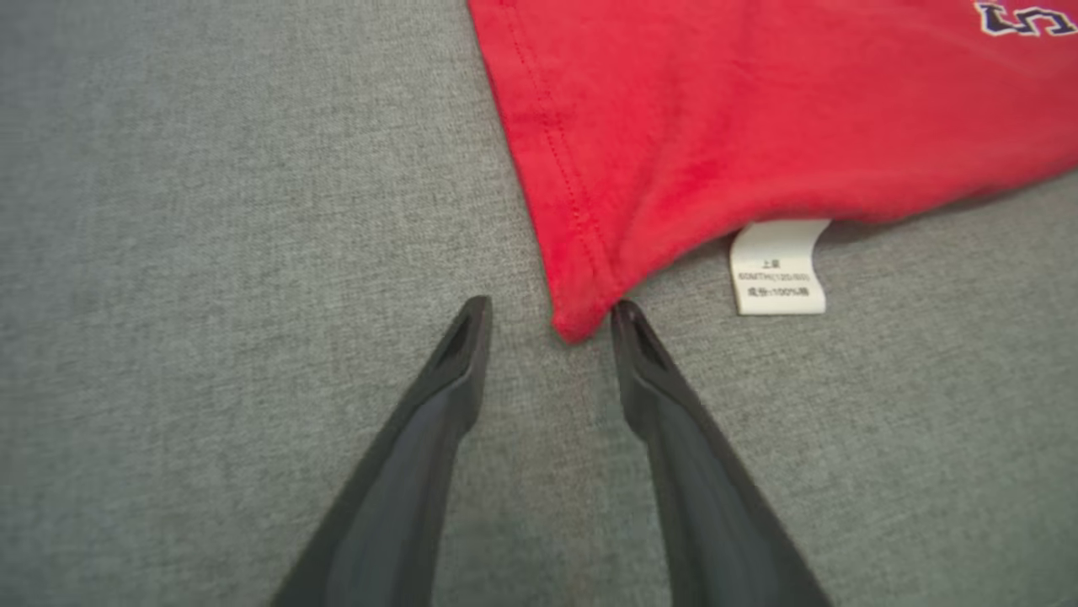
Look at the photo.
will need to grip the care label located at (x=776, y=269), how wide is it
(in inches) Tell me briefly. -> Edge to edge, the care label located at (x=776, y=269) spans 1in.
